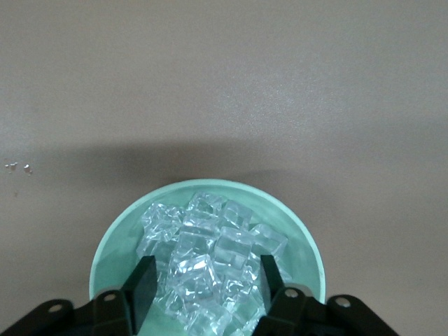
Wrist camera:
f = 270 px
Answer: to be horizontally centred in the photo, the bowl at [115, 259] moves right.
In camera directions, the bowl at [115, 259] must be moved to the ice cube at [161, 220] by 2.7 cm to the right, 2.3 cm up and 0.7 cm forward.
